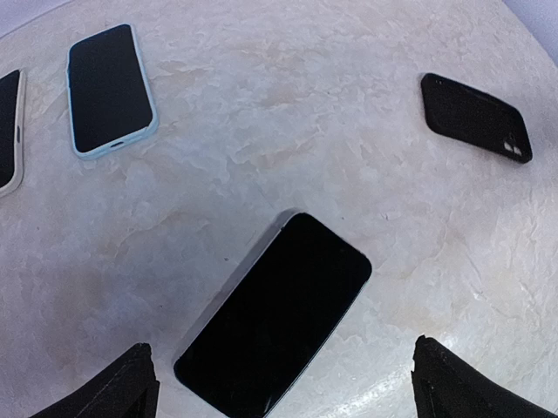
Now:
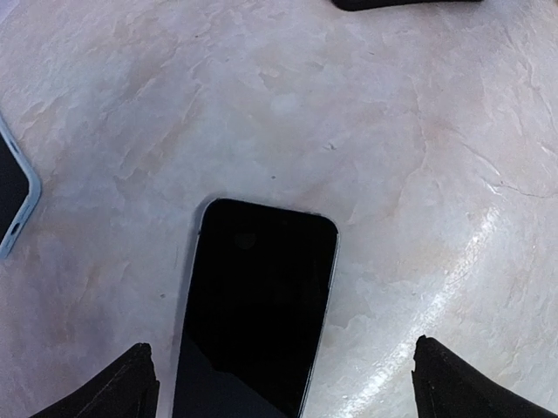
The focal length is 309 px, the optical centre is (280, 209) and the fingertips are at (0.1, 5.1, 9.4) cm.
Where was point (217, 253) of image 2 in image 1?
[287, 248]
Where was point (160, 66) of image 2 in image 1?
[295, 99]
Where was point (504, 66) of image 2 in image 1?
[517, 216]
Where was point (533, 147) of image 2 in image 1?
[512, 280]
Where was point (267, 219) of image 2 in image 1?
[331, 242]
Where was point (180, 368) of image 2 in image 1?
[213, 319]
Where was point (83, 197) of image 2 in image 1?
[193, 156]
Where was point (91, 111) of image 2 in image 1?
[228, 98]
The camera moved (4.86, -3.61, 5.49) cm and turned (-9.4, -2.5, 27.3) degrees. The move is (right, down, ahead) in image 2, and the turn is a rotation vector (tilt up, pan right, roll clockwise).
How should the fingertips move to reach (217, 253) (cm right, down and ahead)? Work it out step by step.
Match in image 1: (287, 248)
Lens distortion: small
With the camera's turn undone = (287, 248) rotated by (9.4, 2.5, -27.3) degrees = (305, 188)
Parallax in x = 305 − 217 = 88 px
Pixels from centre = 305 − 280 = 25 px
Depth = (focal length × move right − pixels from centre × move ahead) / parallax = (309 × 4.86 − 25 × 5.49) / 88 = (1501.74 − 137.25) / 88 = 1364.49 / 88 = 15.5 cm
Right of the camera = (x − centre x) × depth / focal length = (217 − 280) × 15.5 / 309 = -3.2 cm
Down from the camera = (y − centre y) × depth / focal length = (253 − 209) × 15.5 / 309 = 2.2 cm
Offset = (right, down, depth) − fingertips = (-3.2, 2.2, 15.5) − (0.1, 5.1, 9.4) = (-3.3, -2.9, 6.1) cm
If I closed now, would that point be between the fingertips? no
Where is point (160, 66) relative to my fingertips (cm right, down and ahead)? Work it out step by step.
Match in image 1: (295, 99)
Lens distortion: too large to triangulate
Estimated depth ≈ 18.1 cm
Right of the camera ≈ -8.0 cm
Down from the camera ≈ -9.6 cm
Offset = (right, down, depth) − fingertips = (-8.0, -9.6, 18.1) − (0.1, 5.1, 9.4) = (-8.1, -14.7, 8.7) cm
If I closed now, would that point be between the fingertips? no
